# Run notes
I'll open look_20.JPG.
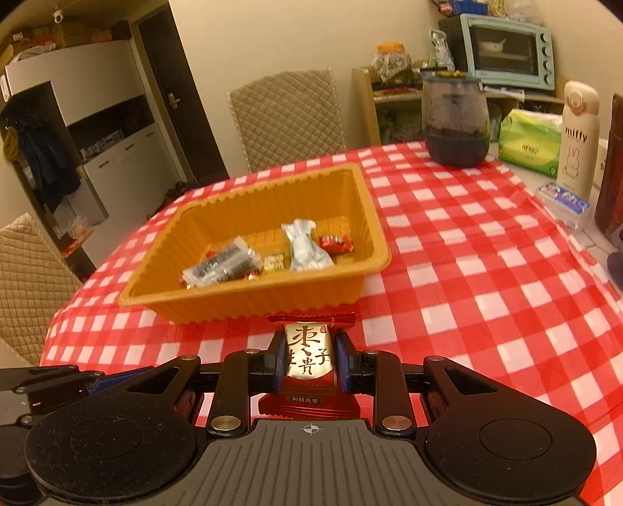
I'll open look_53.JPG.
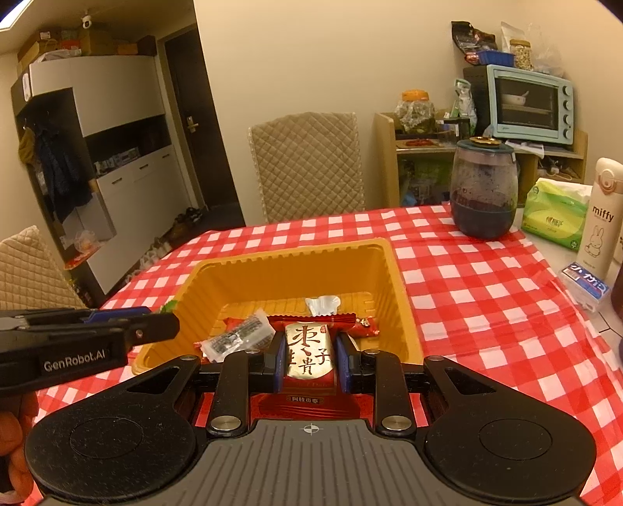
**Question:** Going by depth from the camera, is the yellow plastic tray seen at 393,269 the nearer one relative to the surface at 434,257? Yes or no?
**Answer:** Yes

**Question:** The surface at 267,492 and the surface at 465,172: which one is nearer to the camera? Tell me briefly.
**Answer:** Closer: the surface at 267,492

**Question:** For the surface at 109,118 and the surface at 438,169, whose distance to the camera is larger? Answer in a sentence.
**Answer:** The surface at 109,118, it's more distant.

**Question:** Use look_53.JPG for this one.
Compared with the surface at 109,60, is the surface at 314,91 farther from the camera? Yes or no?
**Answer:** No

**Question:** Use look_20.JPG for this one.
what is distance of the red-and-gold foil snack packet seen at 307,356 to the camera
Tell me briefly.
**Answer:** Roughly 0.12 m.

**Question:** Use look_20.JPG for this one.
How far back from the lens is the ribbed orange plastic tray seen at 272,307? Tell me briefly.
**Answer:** 0.27 m, roughly.

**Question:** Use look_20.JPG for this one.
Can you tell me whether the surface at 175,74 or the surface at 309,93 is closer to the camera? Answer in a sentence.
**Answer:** It looks like the surface at 309,93 is nearer.

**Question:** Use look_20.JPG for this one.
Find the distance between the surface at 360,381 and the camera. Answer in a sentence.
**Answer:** I'd estimate 0.09 m.

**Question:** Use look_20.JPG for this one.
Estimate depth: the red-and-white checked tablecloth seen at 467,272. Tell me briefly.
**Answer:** 0.26 m or so.

